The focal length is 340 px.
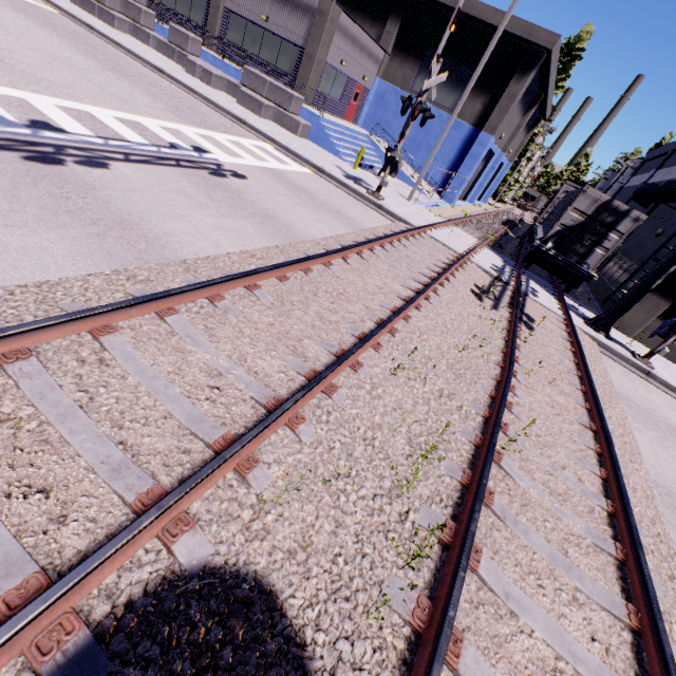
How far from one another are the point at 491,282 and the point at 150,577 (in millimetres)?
13207

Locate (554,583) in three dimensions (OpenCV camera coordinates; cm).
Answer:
(230, 262, 361)

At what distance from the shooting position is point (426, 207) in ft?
66.4

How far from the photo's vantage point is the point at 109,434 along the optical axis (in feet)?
9.30

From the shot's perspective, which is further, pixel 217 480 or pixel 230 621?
pixel 217 480

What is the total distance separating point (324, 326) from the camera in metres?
5.51

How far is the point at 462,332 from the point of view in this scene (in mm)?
8070

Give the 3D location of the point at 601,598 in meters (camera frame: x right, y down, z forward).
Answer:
(2.88, 2.84, 3.69)

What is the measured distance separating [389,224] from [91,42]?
17672 mm

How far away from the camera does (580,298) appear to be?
60.4 ft

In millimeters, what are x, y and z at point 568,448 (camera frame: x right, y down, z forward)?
(4057, 1940, 5941)

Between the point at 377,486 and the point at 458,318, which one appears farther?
the point at 458,318

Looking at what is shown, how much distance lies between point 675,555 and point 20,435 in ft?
27.0

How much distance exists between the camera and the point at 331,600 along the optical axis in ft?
8.69

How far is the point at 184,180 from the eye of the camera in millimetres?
8234

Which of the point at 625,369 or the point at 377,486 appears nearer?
the point at 377,486

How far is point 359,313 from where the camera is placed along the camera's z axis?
6.39 m

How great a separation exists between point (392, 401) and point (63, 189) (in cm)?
648

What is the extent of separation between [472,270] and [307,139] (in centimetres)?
1380

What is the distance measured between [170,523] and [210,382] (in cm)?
153

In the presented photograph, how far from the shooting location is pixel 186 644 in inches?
82.7

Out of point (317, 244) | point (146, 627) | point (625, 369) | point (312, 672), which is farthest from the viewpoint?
point (625, 369)

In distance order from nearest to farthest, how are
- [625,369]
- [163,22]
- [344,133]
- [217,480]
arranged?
[217,480] → [625,369] → [344,133] → [163,22]
